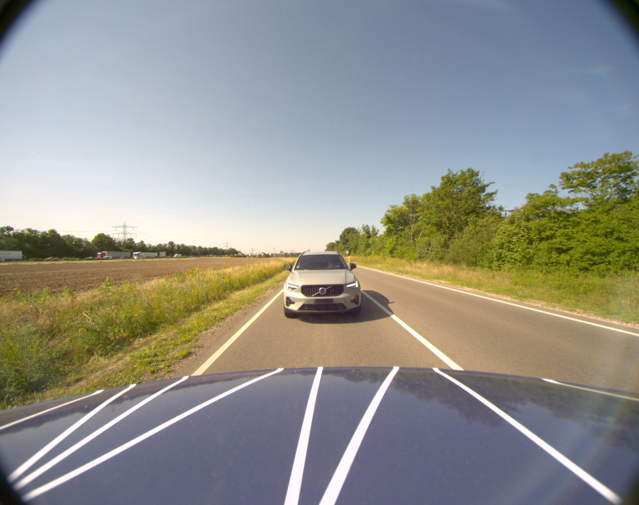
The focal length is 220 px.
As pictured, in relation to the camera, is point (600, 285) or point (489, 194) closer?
point (600, 285)

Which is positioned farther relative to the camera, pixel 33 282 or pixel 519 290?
pixel 33 282

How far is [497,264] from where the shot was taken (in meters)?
11.3

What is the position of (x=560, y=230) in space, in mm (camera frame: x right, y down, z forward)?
(9578, -982, 8964)

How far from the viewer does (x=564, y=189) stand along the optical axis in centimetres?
856

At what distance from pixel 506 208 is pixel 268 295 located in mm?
18430

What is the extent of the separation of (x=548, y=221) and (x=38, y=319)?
53.4 ft

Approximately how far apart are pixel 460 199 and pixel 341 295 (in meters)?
15.9

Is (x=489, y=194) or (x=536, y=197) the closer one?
(x=536, y=197)

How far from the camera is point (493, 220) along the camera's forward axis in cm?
1402

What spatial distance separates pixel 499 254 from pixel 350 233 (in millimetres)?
52534

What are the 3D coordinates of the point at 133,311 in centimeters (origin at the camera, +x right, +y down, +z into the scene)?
(-476, 143, 572)

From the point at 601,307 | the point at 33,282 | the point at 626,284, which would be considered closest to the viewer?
the point at 601,307

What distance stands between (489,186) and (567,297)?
12.7 meters

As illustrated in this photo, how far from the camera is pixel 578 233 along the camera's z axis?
8.16 meters

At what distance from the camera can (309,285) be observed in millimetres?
4987

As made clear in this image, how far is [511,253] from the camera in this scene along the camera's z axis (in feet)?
36.0

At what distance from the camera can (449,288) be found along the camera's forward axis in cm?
1022

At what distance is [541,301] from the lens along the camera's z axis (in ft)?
23.1

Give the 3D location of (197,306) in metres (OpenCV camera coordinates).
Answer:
(-4.05, 1.69, 7.35)

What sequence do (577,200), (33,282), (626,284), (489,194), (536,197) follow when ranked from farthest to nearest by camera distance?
(489,194)
(33,282)
(536,197)
(577,200)
(626,284)

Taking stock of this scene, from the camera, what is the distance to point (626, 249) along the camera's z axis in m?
6.66

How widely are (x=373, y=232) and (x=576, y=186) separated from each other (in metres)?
32.5
